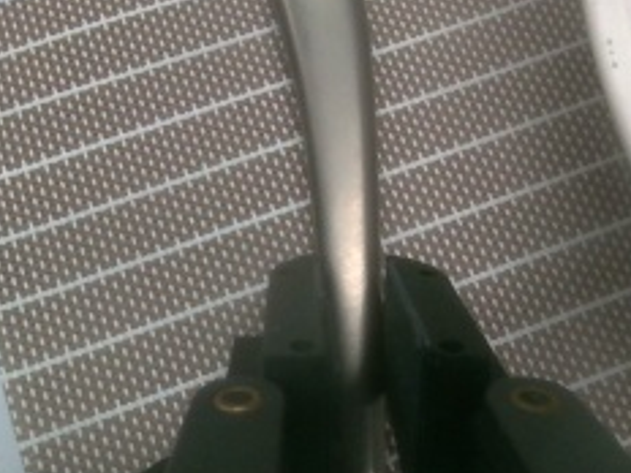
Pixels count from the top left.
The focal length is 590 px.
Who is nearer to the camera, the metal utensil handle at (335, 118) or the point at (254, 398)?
the point at (254, 398)
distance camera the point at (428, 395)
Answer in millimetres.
73 millimetres
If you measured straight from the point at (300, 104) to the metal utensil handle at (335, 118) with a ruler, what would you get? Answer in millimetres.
9 millimetres
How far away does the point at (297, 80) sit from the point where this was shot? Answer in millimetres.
110 millimetres
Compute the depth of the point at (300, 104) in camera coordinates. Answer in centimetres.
11.0 centimetres
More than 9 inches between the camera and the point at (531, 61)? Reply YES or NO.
NO
